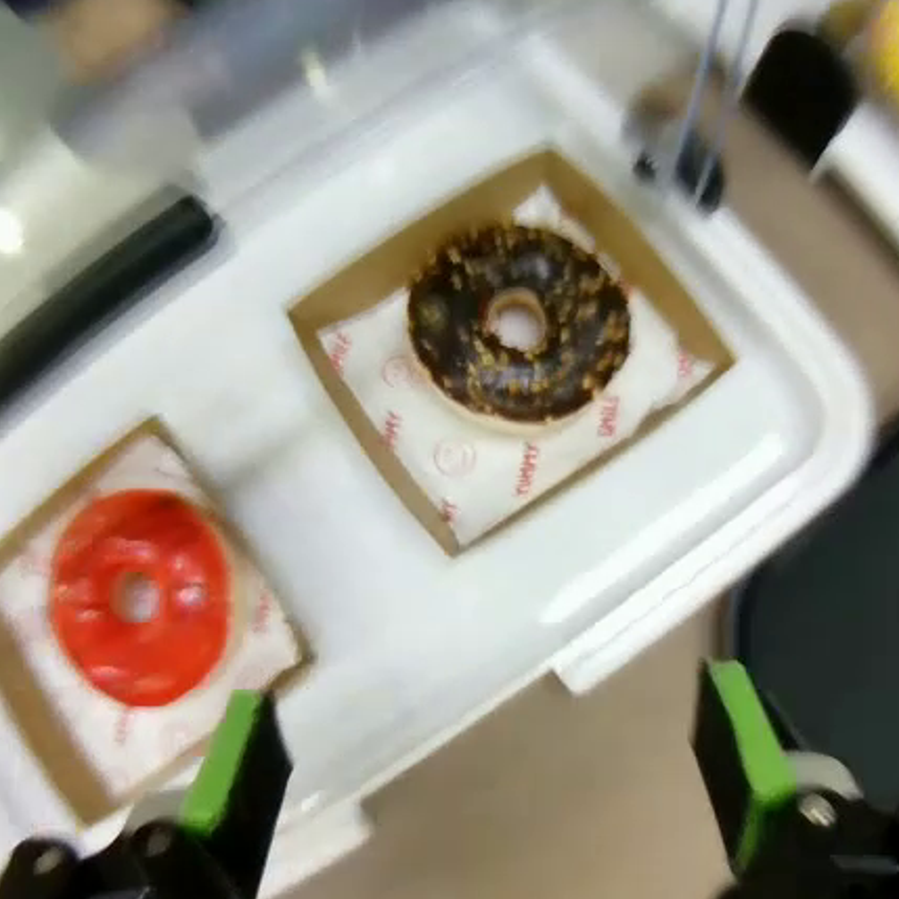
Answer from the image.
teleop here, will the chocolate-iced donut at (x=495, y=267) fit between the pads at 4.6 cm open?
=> no
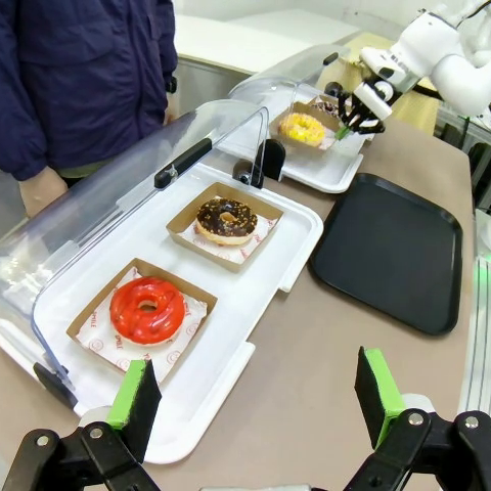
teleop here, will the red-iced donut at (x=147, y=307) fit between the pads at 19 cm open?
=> yes
